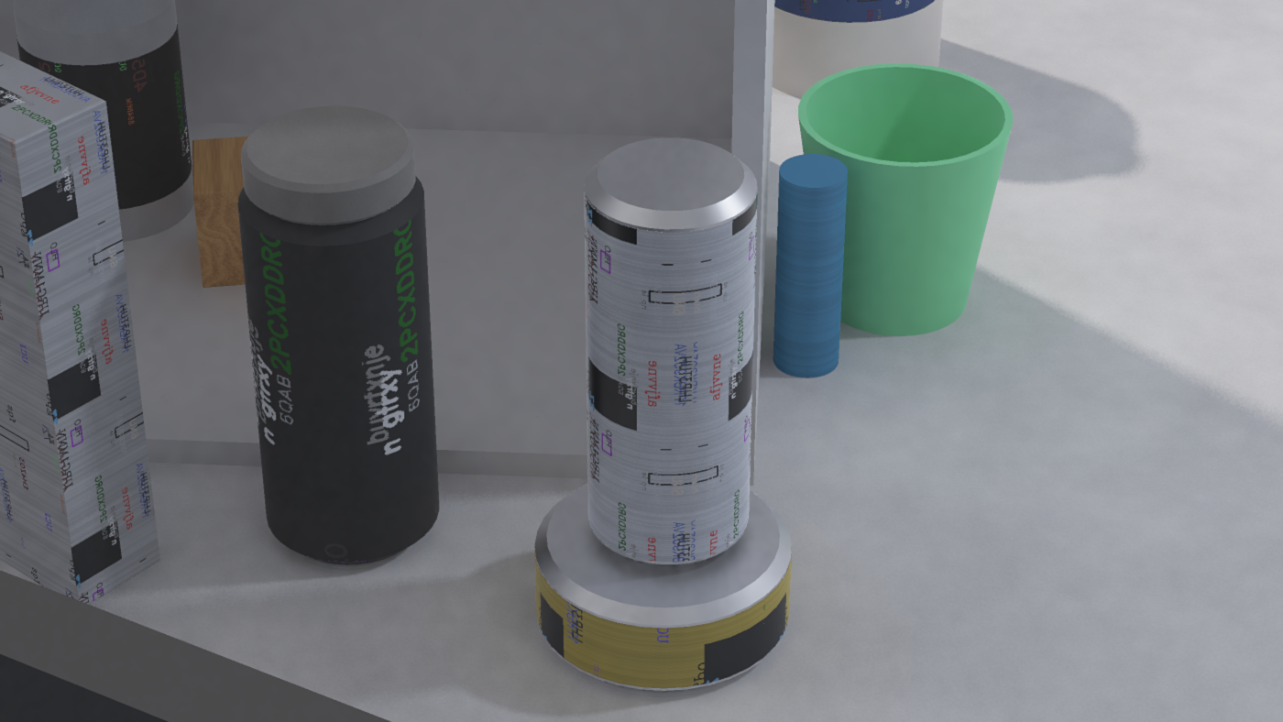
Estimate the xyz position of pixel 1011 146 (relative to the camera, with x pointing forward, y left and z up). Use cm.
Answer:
(121.8, -16.0, 9.3)

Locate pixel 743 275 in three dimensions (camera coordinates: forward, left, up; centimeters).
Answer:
(86.1, -3.1, 2.6)

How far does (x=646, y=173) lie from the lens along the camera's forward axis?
858 mm

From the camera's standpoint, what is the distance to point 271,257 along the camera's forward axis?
2.958ft

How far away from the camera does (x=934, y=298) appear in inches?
42.61

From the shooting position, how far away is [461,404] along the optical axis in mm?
1034

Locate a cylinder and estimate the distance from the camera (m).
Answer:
(809, 265), 1.040 m

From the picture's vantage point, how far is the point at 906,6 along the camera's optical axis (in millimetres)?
1231

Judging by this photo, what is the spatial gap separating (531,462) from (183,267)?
0.190 m

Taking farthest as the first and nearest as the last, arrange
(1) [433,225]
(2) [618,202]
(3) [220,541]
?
(1) [433,225], (3) [220,541], (2) [618,202]

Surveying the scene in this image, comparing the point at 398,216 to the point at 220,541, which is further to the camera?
the point at 220,541

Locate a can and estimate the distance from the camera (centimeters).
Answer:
(661, 606), 89.6 centimeters

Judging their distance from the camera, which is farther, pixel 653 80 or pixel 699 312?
pixel 653 80

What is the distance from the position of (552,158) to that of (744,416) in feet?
1.046

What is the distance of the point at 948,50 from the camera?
1292 millimetres

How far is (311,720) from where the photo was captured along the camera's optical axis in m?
0.515

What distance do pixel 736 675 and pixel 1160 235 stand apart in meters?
0.339

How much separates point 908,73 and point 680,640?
11.87 inches

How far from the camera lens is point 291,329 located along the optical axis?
91.3 centimetres
